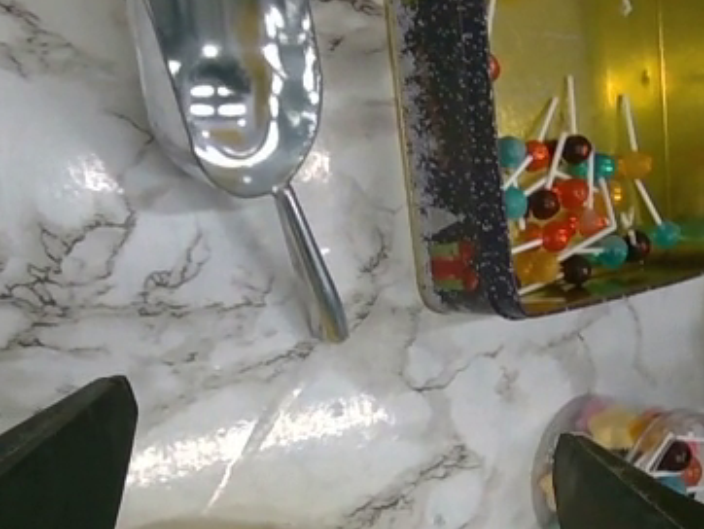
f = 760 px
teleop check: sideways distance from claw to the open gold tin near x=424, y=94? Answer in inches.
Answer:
Right by 1.1 in.
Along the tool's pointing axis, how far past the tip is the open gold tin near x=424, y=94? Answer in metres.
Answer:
0.183 m.
